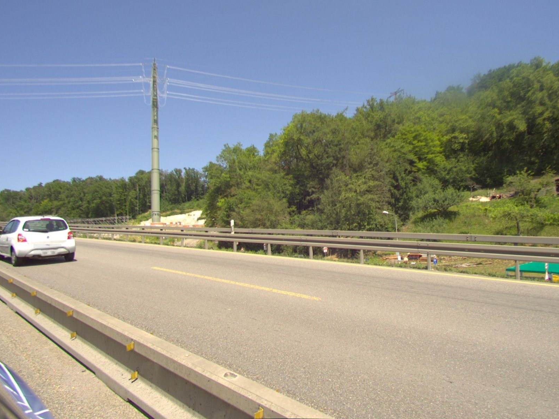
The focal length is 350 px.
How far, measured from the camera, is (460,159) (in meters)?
63.1

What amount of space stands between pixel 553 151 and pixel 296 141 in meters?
43.5

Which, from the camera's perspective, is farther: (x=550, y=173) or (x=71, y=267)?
(x=550, y=173)

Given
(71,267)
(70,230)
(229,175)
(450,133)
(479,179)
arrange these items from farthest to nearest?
(229,175) → (450,133) → (479,179) → (70,230) → (71,267)

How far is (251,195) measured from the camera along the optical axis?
6192 cm

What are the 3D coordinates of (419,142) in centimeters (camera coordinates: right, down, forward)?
(2563, -1196, 6284)

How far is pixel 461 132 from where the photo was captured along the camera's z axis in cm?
6740

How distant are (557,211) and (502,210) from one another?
25.1ft

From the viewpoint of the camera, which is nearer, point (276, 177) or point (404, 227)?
point (404, 227)

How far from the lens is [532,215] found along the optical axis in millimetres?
39546

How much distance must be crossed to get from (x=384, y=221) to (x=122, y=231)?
1501 inches

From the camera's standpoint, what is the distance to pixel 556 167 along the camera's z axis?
52770 mm

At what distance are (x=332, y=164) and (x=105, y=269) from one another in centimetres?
5579

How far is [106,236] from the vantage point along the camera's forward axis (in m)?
25.1

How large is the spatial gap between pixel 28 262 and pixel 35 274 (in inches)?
20.2

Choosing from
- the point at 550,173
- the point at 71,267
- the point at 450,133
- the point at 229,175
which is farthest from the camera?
the point at 229,175

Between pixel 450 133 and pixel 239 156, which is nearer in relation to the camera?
pixel 450 133

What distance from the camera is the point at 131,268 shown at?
9995 mm

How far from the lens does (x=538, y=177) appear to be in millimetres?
48259

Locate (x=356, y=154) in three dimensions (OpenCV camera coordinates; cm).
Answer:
(1349, -937, 6017)

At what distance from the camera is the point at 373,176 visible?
2052 inches

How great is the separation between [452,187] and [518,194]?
14858 millimetres

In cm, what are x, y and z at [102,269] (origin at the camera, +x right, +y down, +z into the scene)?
(-491, 162, 984)
